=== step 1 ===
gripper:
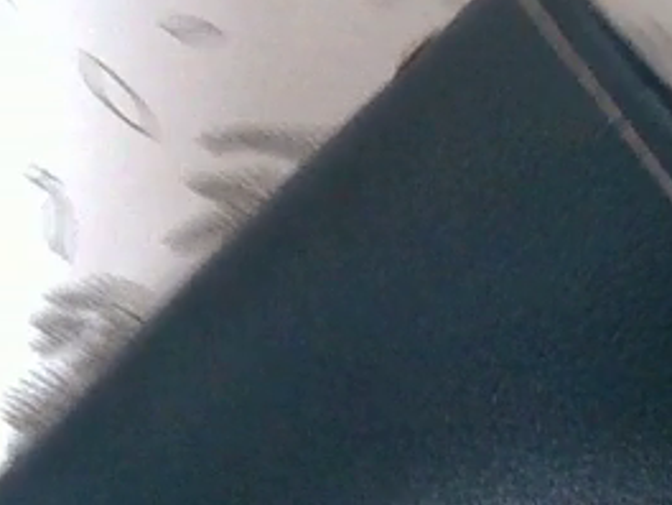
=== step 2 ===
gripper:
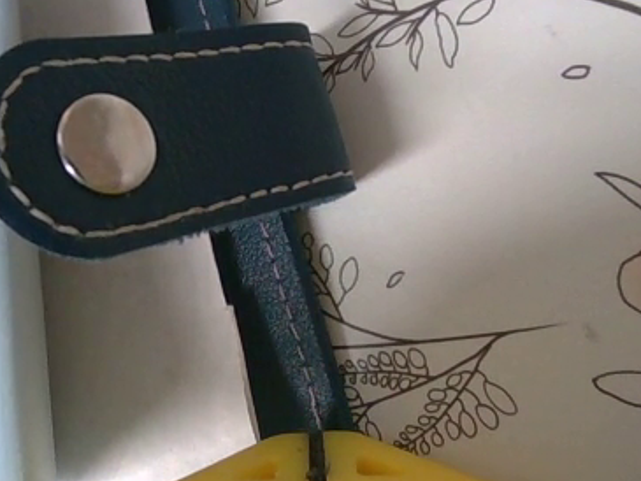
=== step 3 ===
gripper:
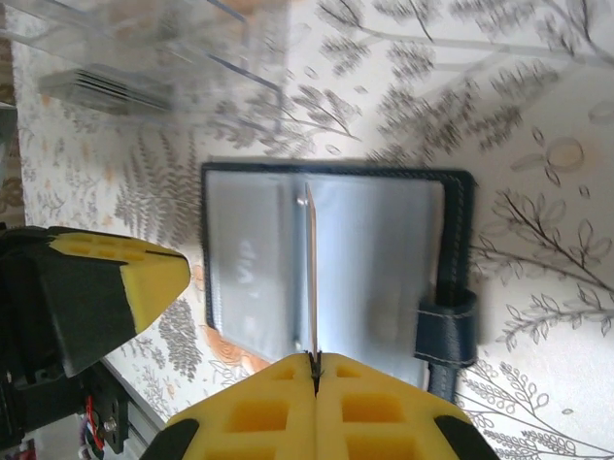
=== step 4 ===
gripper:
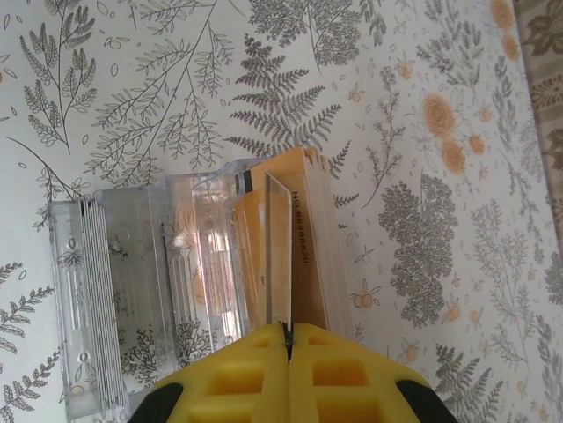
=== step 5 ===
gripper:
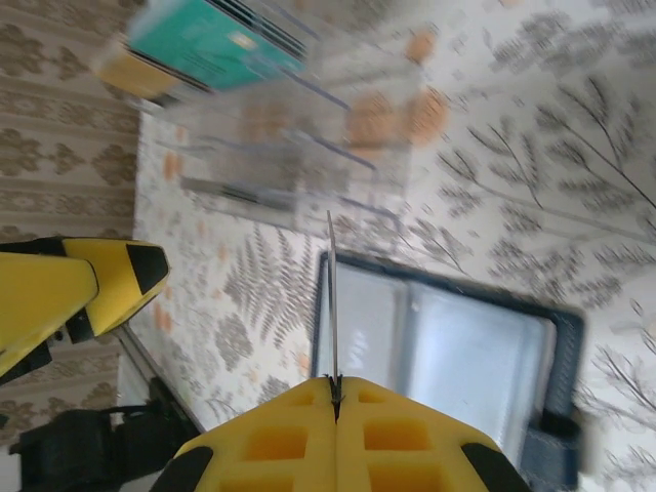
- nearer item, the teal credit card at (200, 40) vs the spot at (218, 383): teal credit card at (200, 40)
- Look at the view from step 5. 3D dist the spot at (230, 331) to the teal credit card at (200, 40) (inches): 11
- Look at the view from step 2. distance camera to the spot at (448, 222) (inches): 3
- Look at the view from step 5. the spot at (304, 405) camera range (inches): 3
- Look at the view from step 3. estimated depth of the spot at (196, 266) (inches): 10
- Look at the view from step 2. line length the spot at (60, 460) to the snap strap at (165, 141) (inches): 3
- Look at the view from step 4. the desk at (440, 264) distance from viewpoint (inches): 12
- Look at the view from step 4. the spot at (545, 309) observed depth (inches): 14
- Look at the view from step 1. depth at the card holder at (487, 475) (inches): 4
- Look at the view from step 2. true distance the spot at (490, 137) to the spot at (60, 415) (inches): 3
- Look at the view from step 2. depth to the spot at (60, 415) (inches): 5
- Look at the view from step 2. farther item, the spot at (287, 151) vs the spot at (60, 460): spot at (60, 460)
